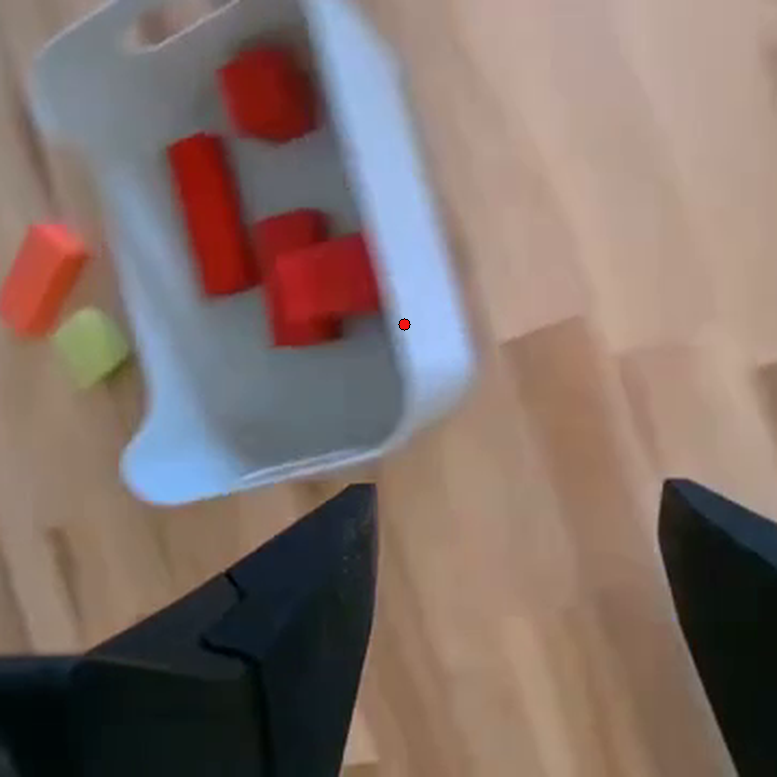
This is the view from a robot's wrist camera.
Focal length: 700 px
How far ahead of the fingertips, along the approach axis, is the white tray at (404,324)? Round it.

15 cm

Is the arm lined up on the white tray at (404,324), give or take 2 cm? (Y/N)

N

